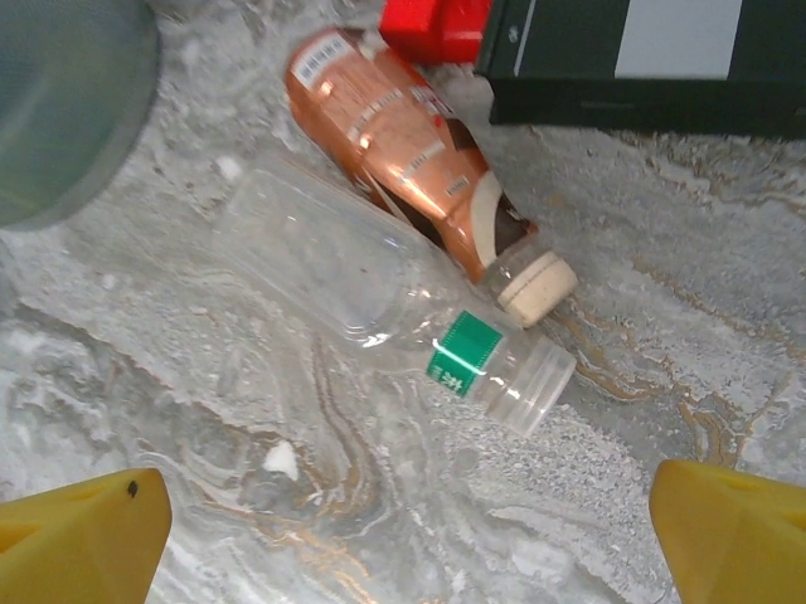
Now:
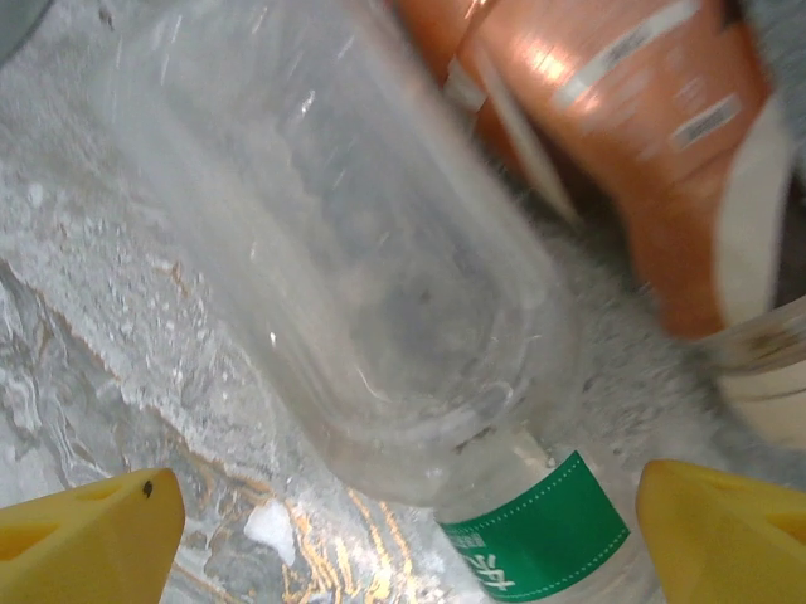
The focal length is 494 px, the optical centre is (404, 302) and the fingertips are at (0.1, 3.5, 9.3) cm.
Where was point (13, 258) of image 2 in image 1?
[90, 325]
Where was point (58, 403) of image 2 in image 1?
[126, 416]
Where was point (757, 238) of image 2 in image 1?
[487, 228]
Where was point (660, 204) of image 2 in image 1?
[448, 220]
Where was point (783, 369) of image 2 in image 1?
[512, 282]
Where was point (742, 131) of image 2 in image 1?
[474, 186]
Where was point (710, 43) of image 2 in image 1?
[453, 156]
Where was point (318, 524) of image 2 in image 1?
[312, 448]
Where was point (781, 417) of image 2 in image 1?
[523, 302]
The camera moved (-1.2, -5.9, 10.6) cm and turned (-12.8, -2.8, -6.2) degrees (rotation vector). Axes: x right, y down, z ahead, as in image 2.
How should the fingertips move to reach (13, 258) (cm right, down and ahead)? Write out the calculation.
In image 1: (90, 325)
Lens distortion: small
With the camera's turn undone = (90, 325) rotated by (12.8, 2.8, 6.2) degrees = (122, 182)
Disparity in x = 122 - 13 = 109 px
Pixels from centre = 122 - 404 = -282 px
Depth = (focal length × move right - pixels from centre × move ahead) / disparity = (494 × (-1.2) - (-282) × 10.6) / 109 = (-592.8 - (-2989.2)) / 109 = 2396.4 / 109 = 22.0 cm
Right of the camera ≈ -17.7 cm
Down from the camera ≈ -2.0 cm
Offset = (right, down, depth) - fingertips = (-17.7, -2.0, 22.0) - (0.1, 3.5, 9.3) = (-17.8, -5.5, 12.7) cm
Is that point where the fingertips would close? no
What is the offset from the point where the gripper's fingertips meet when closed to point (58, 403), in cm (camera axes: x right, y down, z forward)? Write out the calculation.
In image 1: (126, 416)
Lens distortion: small
With the camera's turn undone = (126, 416) rotated by (12.8, 2.8, 6.2) degrees = (158, 275)
Disparity in y = 275 - 403 = -128 px
Pixels from centre = 275 - 302 = -27 px
Depth = (focal length × move down - pixels from centre × move ahead) / disparity = (494 × (-5.9) - (-27) × 10.6) / (-128) = (-2914.6 - (-286.2)) / (-128) = -2628.4 / (-128) = 20.5 cm
Right of the camera ≈ -14.6 cm
Down from the camera ≈ 4.2 cm
Offset = (right, down, depth) - fingertips = (-14.6, 4.2, 20.5) - (0.1, 3.5, 9.3) = (-14.7, 0.7, 11.2) cm
Is that point where the fingertips would close? no
